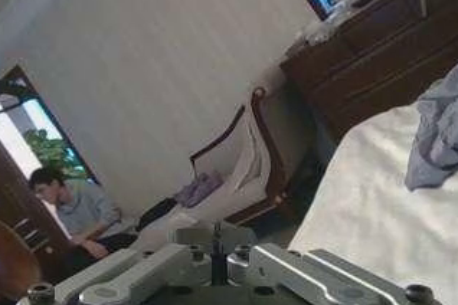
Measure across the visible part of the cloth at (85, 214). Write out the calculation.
Physical span ≈ 36.4 cm
Opposite edges: (68, 229), (107, 197)
Apparent span = √((107 - 68)² + (229 - 197)²) = 50 px
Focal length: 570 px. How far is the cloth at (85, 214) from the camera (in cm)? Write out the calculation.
Depth = focal length × physical span / apparent span = 570 × 36.4 / 50 = 415.0 cm
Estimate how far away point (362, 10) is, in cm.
302.2
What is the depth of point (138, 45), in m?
4.292
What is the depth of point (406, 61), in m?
2.995
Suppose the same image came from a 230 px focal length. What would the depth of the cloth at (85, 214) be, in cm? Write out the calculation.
Depth = focal length × physical span / apparent span = 230 × 36.4 / 50 = 167.4 cm
